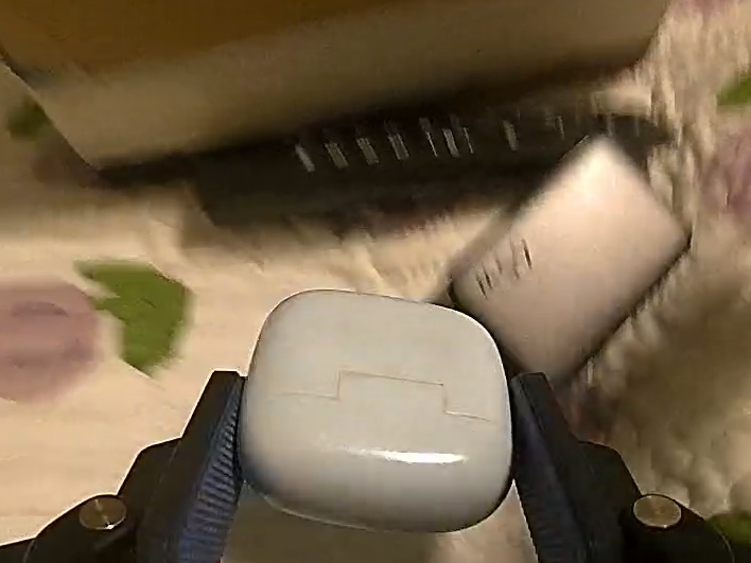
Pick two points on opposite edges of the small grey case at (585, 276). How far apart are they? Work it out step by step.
True size ≈ 4.0 cm
Endpoints: (520, 208), (625, 317)
Size in pixels = √((625 - 520)² + (317 - 208)²) = 151 px
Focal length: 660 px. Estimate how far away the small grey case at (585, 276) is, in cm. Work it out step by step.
Depth = focal length × true size / size in pixels = 660 × 4.0 / 151 = 17.5 cm
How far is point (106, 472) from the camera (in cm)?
13.5
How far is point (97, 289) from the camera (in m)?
0.178
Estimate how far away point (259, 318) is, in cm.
17.9
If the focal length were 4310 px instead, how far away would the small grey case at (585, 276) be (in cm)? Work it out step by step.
Depth = focal length × true size / size in pixels = 4310 × 4.0 / 151 = 114.2 cm
